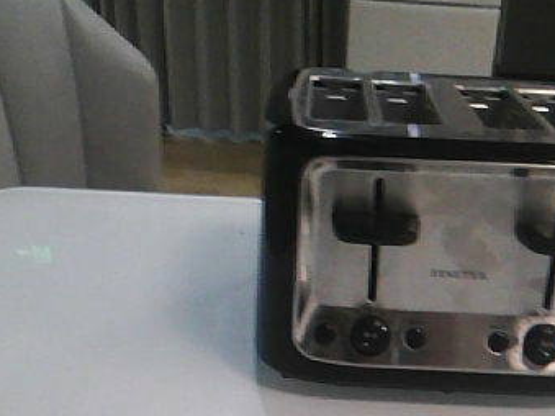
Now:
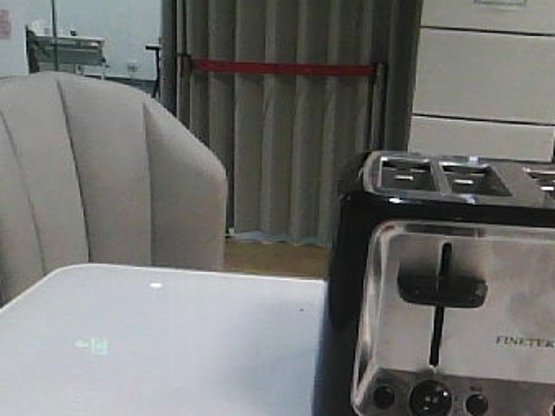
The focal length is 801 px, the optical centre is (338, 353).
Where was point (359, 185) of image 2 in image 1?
[288, 118]
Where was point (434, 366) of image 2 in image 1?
[372, 301]
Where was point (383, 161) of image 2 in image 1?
[314, 80]
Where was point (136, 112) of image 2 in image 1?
[55, 8]
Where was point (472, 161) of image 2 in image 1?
[405, 78]
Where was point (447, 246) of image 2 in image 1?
[380, 181]
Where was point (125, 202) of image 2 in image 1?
[51, 109]
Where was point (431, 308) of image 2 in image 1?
[366, 246]
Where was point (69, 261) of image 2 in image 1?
out of view
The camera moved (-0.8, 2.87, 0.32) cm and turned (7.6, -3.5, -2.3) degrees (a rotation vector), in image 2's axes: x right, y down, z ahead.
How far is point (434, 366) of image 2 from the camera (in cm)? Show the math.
Same point in image 1: (372, 301)
Lens distortion: small
Without the rotation = (372, 301) rotated by (-7.6, 3.5, 2.3) degrees = (421, 410)
Disparity in y = 410 - 366 = 44 px
Pixels from centre = 410 - 353 = 57 px
Depth = (focal length * move down - pixels from centre * move ahead) / disparity = (801 * 2.87 - 57 * 0.32) / 44 = (2298.87 - 18.24) / 44 = 2280.63 / 44 = 51.8 cm
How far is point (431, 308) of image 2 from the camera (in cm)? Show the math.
Same point in image 1: (366, 246)
Lens distortion: small
Without the rotation = (366, 246) rotated by (-7.6, 3.5, 2.3) degrees = (417, 355)
Disparity in y = 355 - 308 = 47 px
Pixels from centre = 355 - 353 = 2 px
Depth = (focal length * move down - pixels from centre * move ahead) / disparity = (801 * 2.87 - 2 * 0.32) / 47 = (2298.87 - 0.64) / 47 = 2298.23 / 47 = 48.9 cm
